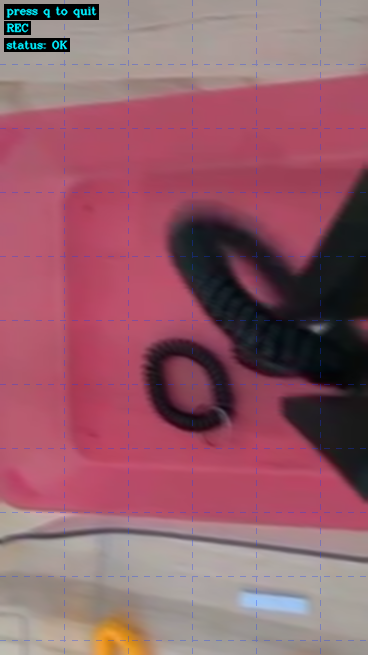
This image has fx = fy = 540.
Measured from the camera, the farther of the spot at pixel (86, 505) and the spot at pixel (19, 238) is the spot at pixel (19, 238).
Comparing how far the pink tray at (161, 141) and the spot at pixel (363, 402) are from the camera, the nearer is the spot at pixel (363, 402).
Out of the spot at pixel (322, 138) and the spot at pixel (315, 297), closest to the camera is the spot at pixel (315, 297).
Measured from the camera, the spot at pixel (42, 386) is 31 cm away.
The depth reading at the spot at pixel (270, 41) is 31 cm.
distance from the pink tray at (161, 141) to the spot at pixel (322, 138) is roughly 8 cm
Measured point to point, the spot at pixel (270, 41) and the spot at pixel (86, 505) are 26 cm apart.
